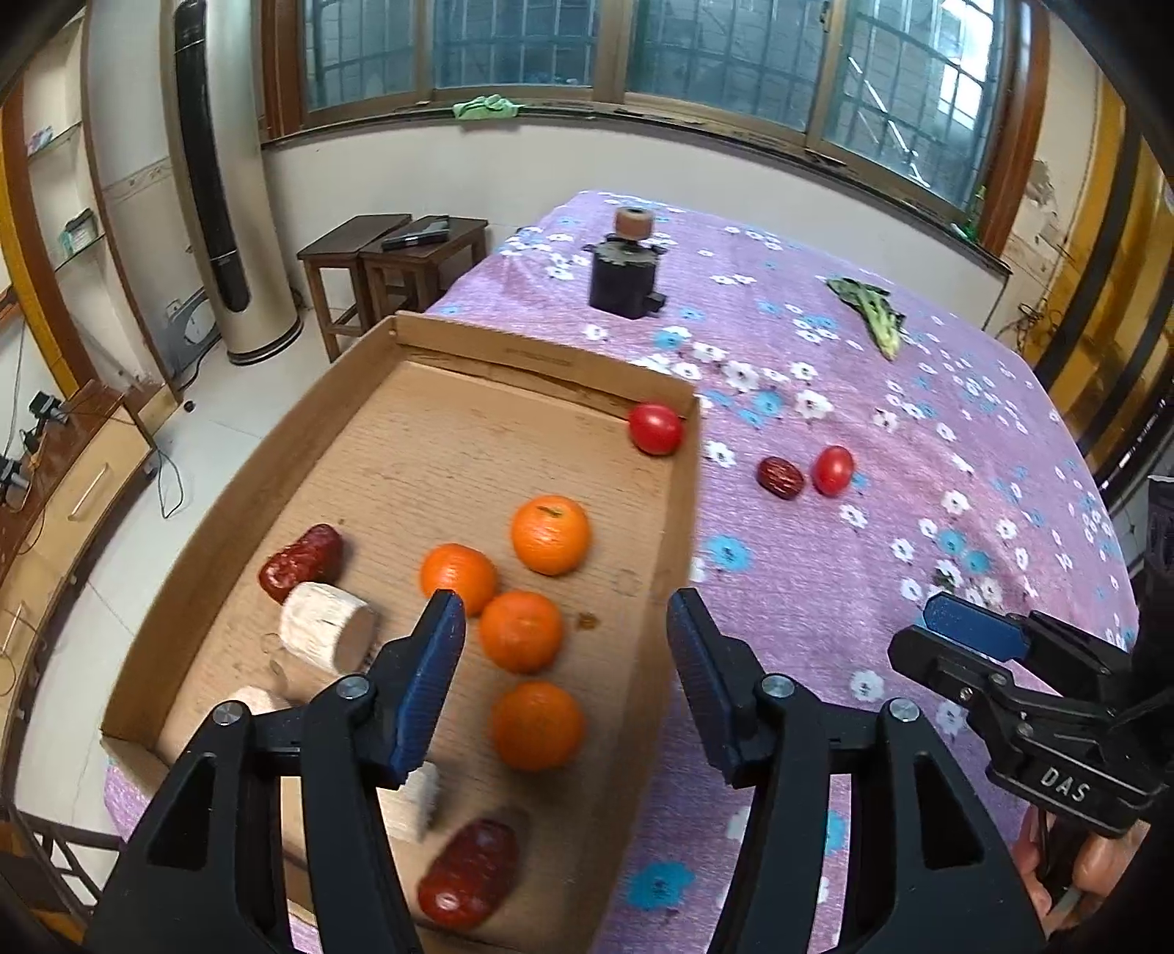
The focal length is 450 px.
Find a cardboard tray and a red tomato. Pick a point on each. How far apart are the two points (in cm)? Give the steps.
Cardboard tray: at (434, 428), depth ≈ 25.7 cm
Red tomato: at (654, 428), depth ≈ 25.0 cm
Gap in the image plane ≈ 12.7 cm
Depth gap = 25.7 - 25.0 = 0.7 cm
Total distance = sqrt(gap in the image plane^2 + depth gap^2) = sqrt(12.7^2 + 0.7^2) = 12.7 cm
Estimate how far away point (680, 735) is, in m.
0.167
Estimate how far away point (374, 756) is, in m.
0.062
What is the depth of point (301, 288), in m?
1.706
